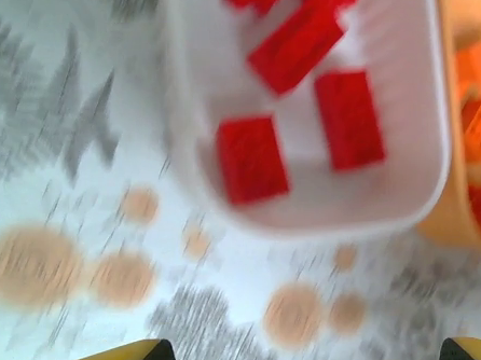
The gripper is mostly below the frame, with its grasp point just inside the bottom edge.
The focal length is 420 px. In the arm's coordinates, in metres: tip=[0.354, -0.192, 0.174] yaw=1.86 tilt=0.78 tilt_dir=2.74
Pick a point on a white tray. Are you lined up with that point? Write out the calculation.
White tray: pixel (390, 39)
Spot straight below the gripper: (151, 299)
Gap right in the picture ≈ 0.141 m
Gap up in the picture ≈ 0.167 m
Picture right, in the arm's axes = (cos(yaw), sin(yaw)) = (cos(1.86), sin(1.86)) = (-0.285, 0.958)
Picture up, in the arm's axes = (-sin(yaw), cos(yaw)) = (-0.958, -0.285)
Move = gap right · picture right + gap up · picture up = 0.141 · (-0.285, 0.958) + 0.167 · (-0.958, -0.285) = (-0.200, 0.087) m
Target = tip + move = (0.354, -0.192) + (-0.200, 0.087) = (0.154, -0.105) m
Distance to move = √((-0.200)² + 0.087²) = 0.218 m
Lined up (within 0.02 m)? 0.218 ≥ 0.02, so no
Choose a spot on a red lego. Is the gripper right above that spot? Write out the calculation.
Red lego: pixel (251, 166)
Spot straight below the gripper: (151, 299)
Gap right in the picture ≈ 0.045 m
Gap up in the picture ≈ 0.072 m
Picture right, in the arm's axes = (cos(yaw), sin(yaw)) = (cos(1.86), sin(1.86)) = (-0.285, 0.958)
Picture up, in the arm's axes = (-sin(yaw), cos(yaw)) = (-0.958, -0.285)
Move = gap right · picture right + gap up · picture up = 0.045 · (-0.285, 0.958) + 0.072 · (-0.958, -0.285) = (-0.082, 0.023) m
Target = tip + move = (0.354, -0.192) + (-0.082, 0.023) = (0.272, -0.169) m
Distance to move = √((-0.082)² + 0.023²) = 0.085 m
Lined up (within 0.02 m)? 0.085 ≥ 0.02, so no
